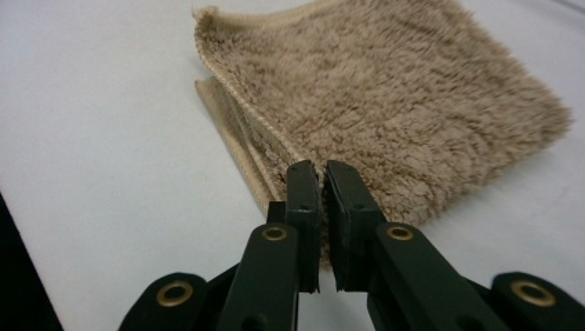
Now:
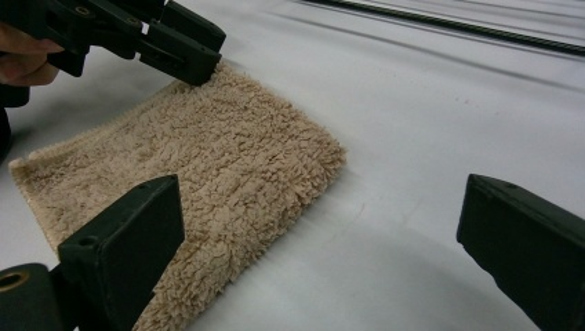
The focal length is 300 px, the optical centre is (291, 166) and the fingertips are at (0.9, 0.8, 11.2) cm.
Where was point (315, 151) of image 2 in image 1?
[537, 114]
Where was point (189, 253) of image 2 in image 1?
[391, 184]
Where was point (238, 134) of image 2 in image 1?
[434, 70]
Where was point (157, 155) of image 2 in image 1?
[341, 68]
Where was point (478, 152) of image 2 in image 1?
out of view
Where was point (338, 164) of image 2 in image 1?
[559, 136]
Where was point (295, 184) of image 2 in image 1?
[508, 143]
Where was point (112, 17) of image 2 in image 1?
out of view
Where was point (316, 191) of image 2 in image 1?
[526, 154]
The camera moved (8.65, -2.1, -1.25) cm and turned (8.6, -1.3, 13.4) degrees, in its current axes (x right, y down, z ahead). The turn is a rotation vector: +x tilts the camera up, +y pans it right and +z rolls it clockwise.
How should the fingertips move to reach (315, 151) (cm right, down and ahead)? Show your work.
In image 1: (537, 114)
Lens distortion: small
Without the rotation = (537, 114) rotated by (-8.6, 1.3, -13.4) degrees = (528, 103)
Shift in x = 528 - 315 = 213 px
Pixels from centre = 528 - 291 = 237 px
Depth = (focal length * move right - pixels from centre * move ahead) / shift = (300 * 8.65 - 237 * (-1.25)) / 213 = (2595 - (-296.25)) / 213 = 2891.25 / 213 = 13.6 cm
Right of the camera = (x - centre x) * depth / focal length = (315 - 291) * 13.6 / 300 = 1.1 cm
Down from the camera = (y - centre y) * depth / focal length = (151 - 166) * 13.6 / 300 = -0.7 cm
Offset = (right, down, depth) - fingertips = (1.1, -0.7, 13.6) - (0.9, 0.8, 11.2) = (0.2, -1.5, 2.4) cm
If I closed now, would that point be between the fingertips? no
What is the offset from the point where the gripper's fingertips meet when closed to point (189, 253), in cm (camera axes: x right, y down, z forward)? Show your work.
In image 1: (391, 184)
Lens distortion: small
Without the rotation = (391, 184) rotated by (-8.6, 1.3, -13.4) degrees = (407, 205)
Shift in x = 407 - 189 = 218 px
Pixels from centre = 407 - 291 = 116 px
Depth = (focal length * move right - pixels from centre * move ahead) / shift = (300 * 8.65 - 116 * (-1.25)) / 218 = (2595 - (-145)) / 218 = 2740 / 218 = 12.6 cm
Right of the camera = (x - centre x) * depth / focal length = (189 - 291) * 12.6 / 300 = -4.3 cm
Down from the camera = (y - centre y) * depth / focal length = (253 - 166) * 12.6 / 300 = 3.7 cm
Offset = (right, down, depth) - fingertips = (-4.3, 3.7, 12.6) - (0.9, 0.8, 11.2) = (-5.2, 2.9, 1.4) cm
If I closed now, would that point be between the fingertips? no
